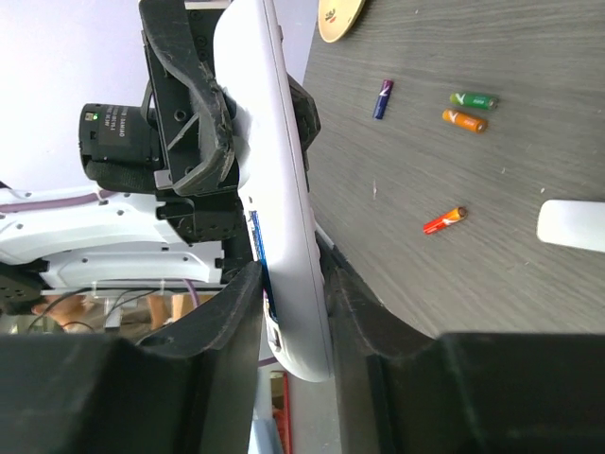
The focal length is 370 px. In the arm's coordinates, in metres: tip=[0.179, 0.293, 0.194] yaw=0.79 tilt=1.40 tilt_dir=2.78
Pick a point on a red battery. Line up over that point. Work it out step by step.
Red battery: pixel (457, 215)
Where the gripper would land: (580, 287)
Error right in the image ≈ -0.077 m
Error up in the image ≈ 0.062 m
Image right, in the arm's axes = (cos(yaw), sin(yaw)) = (cos(0.79), sin(0.79)) = (0.704, 0.710)
Image up, in the arm's axes = (-sin(yaw), cos(yaw)) = (-0.710, 0.704)
Move = error right * image right + error up * image up = -0.077 * (0.704, 0.710) + 0.062 * (-0.710, 0.704) = (-0.098, -0.011) m
New position = tip + move = (0.179, 0.293) + (-0.098, -0.011) = (0.081, 0.282) m
Length of the move = sqrt((-0.098)^2 + (-0.011)^2) = 0.099 m
Lined up to begin with (within 0.02 m)? 0.099 >= 0.02, so no
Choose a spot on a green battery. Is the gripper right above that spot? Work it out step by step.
Green battery: pixel (471, 99)
Where the gripper would land: (580, 287)
Error right in the image ≈ -0.047 m
Error up in the image ≈ 0.148 m
Image right, in the arm's axes = (cos(yaw), sin(yaw)) = (cos(0.79), sin(0.79)) = (0.704, 0.710)
Image up, in the arm's axes = (-sin(yaw), cos(yaw)) = (-0.710, 0.704)
Move = error right * image right + error up * image up = -0.047 * (0.704, 0.710) + 0.148 * (-0.710, 0.704) = (-0.138, 0.071) m
New position = tip + move = (0.179, 0.293) + (-0.138, 0.071) = (0.041, 0.364) m
Length of the move = sqrt((-0.138)^2 + 0.071^2) = 0.155 m
Lined up (within 0.02 m)? 0.155 >= 0.02, so no
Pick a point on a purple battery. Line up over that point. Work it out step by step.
Purple battery: pixel (388, 84)
Where the gripper would land: (580, 287)
Error right in the image ≈ -0.150 m
Error up in the image ≈ 0.227 m
Image right, in the arm's axes = (cos(yaw), sin(yaw)) = (cos(0.79), sin(0.79)) = (0.704, 0.710)
Image up, in the arm's axes = (-sin(yaw), cos(yaw)) = (-0.710, 0.704)
Move = error right * image right + error up * image up = -0.150 * (0.704, 0.710) + 0.227 * (-0.710, 0.704) = (-0.267, 0.053) m
New position = tip + move = (0.179, 0.293) + (-0.267, 0.053) = (-0.088, 0.346) m
Length of the move = sqrt((-0.267)^2 + 0.053^2) = 0.272 m
Lined up to begin with (within 0.02 m)? 0.272 >= 0.02, so no
